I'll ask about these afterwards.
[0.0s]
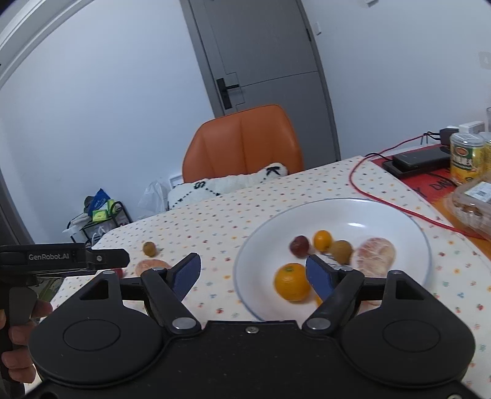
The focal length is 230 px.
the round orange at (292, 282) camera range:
20.3 centimetres
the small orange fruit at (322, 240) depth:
25.5 centimetres
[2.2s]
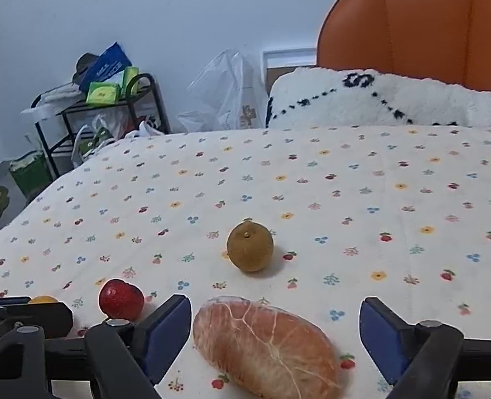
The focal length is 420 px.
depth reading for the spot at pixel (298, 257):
23.0 centimetres
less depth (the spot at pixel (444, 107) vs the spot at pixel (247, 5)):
the spot at pixel (444, 107)
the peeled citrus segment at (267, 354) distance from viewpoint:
16.1 centimetres
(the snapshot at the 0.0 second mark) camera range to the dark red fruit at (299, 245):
25.8 centimetres
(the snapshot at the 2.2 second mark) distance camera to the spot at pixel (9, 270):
27.1 centimetres
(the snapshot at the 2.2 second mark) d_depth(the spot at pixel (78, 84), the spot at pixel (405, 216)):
144.9 centimetres
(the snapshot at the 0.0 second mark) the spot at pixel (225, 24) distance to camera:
127.7 centimetres
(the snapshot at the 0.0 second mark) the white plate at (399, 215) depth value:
22.9 centimetres
